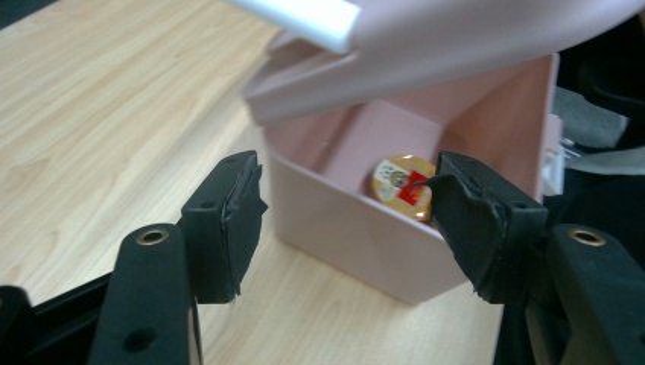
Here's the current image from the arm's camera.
more distant of point x=393, y=312 / point x=238, y=131 - point x=238, y=131
estimated 3D distance, point x=513, y=99 to point x=431, y=291 - 0.195 metres
point x=513, y=99 camera depth - 0.299 metres
far object point x=151, y=265 vs point x=221, y=151 - point x=221, y=151
point x=364, y=330 depth from viewpoint - 0.256 metres
Distance (point x=238, y=131, point x=221, y=151) - 0.030 metres
measured depth of point x=431, y=291 - 0.226 metres
